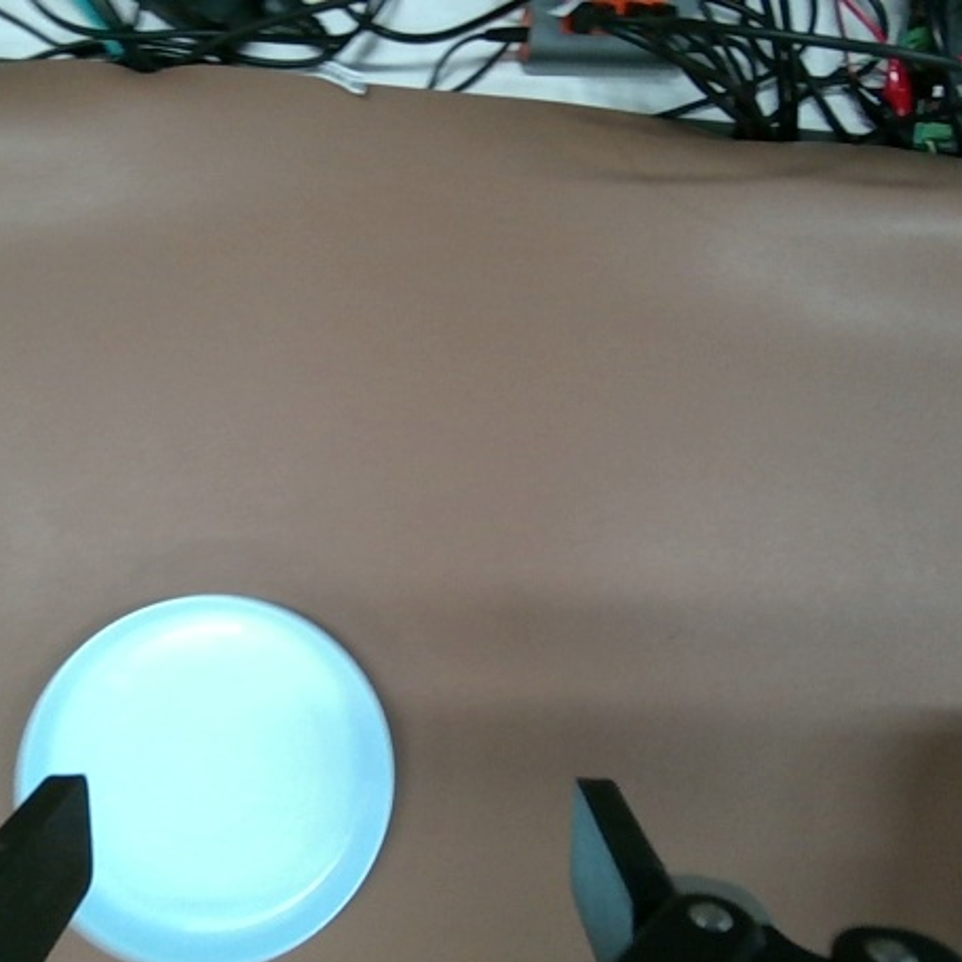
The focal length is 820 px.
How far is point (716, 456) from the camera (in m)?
0.459
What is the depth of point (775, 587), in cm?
45.5
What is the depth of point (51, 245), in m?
0.444
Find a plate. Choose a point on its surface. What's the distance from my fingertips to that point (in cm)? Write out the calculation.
Where the fingertips would meet: at (330, 824), depth ~ 16.4 cm
Plate: at (222, 728), depth ~ 42.3 cm
Forward = object depth - fingertip depth = 42.3 - 16.4 = 25.9 cm
Right of the fingertips ~ -7.2 cm
Down from the fingertips ~ 4.8 cm
Straight-line distance = sqrt(forward**2 + right**2 + down**2) = sqrt(25.9**2 + (-7.2)**2 + 4.8**2) = 27.3 cm
